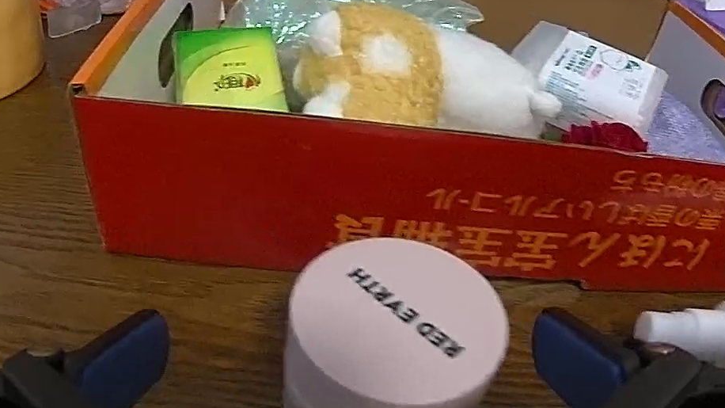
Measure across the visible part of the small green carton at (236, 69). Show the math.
True size: about 4.9 cm
Endpoints: (176, 69), (280, 69)
Apparent size = 280 - 176 = 104 px
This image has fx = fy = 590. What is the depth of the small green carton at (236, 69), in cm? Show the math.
Depth = focal length * true size / apparent size = 590 * 4.9 / 104 = 27.8 cm
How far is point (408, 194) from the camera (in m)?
0.192
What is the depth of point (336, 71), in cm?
23.2
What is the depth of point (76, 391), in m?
0.079
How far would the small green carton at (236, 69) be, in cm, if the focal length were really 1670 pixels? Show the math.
Depth = focal length * true size / apparent size = 1670 * 4.9 / 104 = 78.7 cm
